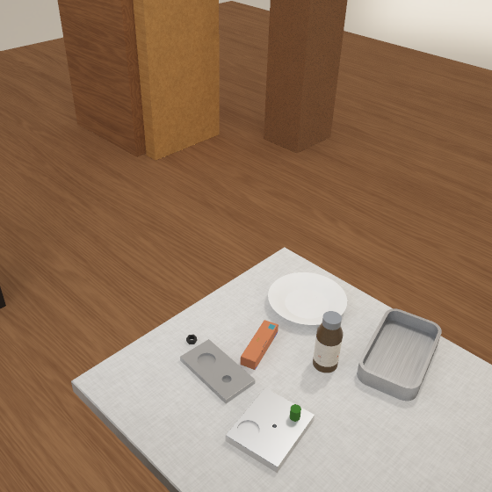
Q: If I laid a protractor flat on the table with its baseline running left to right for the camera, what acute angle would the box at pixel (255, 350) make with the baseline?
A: 65°.
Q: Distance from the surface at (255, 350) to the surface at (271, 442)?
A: 0.17m.
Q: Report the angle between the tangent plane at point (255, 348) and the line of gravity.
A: 90°.
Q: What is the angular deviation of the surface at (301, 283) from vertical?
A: 62°.
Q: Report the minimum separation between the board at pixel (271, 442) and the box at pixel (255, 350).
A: 0.05m.
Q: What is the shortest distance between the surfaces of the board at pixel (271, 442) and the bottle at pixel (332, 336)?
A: 0.09m.
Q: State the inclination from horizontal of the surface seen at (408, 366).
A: 0°.
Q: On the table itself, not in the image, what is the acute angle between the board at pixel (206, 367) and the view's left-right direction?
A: 48°.
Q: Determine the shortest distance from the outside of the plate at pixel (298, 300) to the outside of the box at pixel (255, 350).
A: 0.02m.
